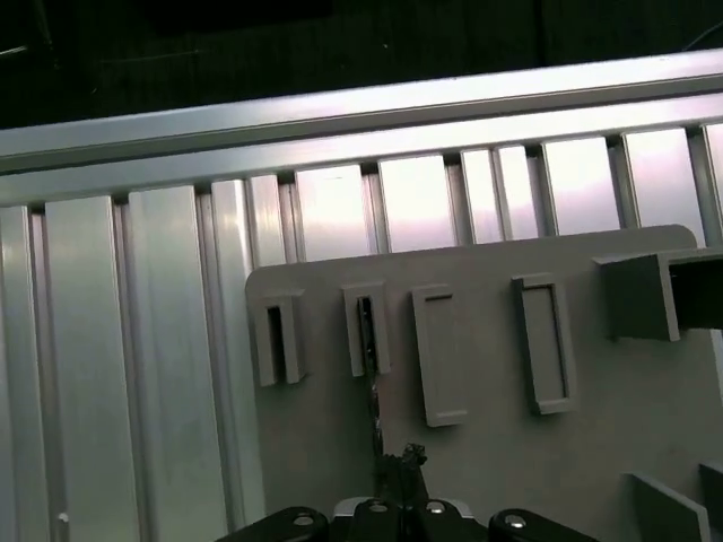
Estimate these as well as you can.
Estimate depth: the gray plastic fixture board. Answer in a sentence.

It's roughly 187 mm from the lens.

